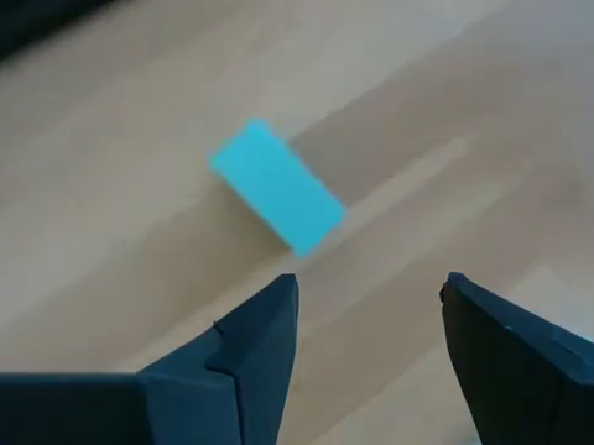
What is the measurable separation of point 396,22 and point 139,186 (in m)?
0.167

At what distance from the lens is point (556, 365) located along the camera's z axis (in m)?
0.057

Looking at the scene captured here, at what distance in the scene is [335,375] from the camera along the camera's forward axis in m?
0.220

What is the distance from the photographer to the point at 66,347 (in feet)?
0.670

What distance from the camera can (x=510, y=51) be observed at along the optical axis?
23.4 centimetres

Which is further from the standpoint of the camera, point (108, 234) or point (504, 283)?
point (504, 283)

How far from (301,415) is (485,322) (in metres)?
0.170

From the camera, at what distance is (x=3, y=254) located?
20.2 cm

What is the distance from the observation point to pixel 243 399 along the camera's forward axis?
0.062 metres

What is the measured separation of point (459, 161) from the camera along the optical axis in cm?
23.0

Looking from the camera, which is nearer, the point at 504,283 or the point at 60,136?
the point at 60,136

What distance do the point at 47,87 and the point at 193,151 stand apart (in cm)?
7.5

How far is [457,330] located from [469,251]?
0.160 m

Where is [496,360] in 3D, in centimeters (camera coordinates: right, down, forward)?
(3.6, 2.5, 6.8)

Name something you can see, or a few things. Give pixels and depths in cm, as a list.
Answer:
- mint block (277, 186): 18.9 cm

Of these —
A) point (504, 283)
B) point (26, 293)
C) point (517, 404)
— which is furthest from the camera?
point (504, 283)

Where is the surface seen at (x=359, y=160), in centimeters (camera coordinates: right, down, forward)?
(3.5, -3.5, 22.3)

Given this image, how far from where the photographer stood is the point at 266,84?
0.710 ft
